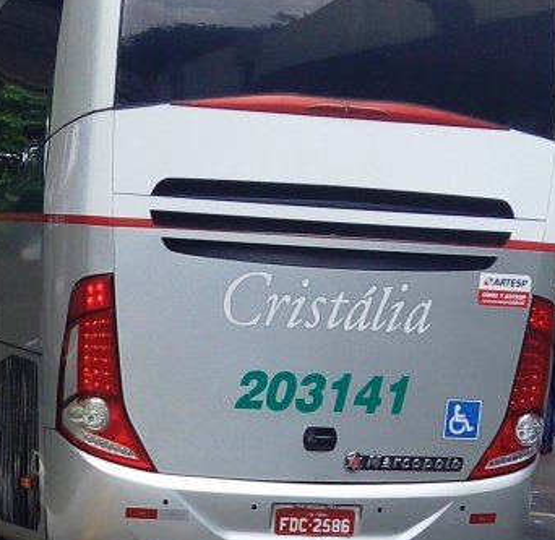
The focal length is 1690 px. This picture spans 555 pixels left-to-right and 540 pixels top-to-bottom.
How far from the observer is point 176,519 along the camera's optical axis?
784 cm

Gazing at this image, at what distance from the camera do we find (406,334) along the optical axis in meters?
8.23

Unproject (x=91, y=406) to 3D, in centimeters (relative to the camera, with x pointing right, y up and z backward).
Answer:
(-86, -63, -784)

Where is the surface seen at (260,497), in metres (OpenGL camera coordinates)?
(-0.08, -1.07, -7.97)

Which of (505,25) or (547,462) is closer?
(505,25)

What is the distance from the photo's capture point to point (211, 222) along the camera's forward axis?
25.9 ft

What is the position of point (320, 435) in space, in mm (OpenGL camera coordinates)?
(206, -794, -8126)

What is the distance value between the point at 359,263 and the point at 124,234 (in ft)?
3.80

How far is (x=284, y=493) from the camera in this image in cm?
800

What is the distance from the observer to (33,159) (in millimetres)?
8333

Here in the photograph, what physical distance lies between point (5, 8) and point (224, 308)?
2.34 m

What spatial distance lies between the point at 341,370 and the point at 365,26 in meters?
1.66

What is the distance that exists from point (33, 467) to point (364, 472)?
5.31 feet

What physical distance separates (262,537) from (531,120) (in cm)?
247

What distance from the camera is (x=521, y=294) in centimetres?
848

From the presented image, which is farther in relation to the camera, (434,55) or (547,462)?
(547,462)

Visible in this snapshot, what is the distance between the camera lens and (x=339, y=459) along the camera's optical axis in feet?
26.8

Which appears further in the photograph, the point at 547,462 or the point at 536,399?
the point at 547,462

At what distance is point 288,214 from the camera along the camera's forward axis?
313 inches

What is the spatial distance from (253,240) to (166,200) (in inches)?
18.0

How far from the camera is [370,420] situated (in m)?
8.21
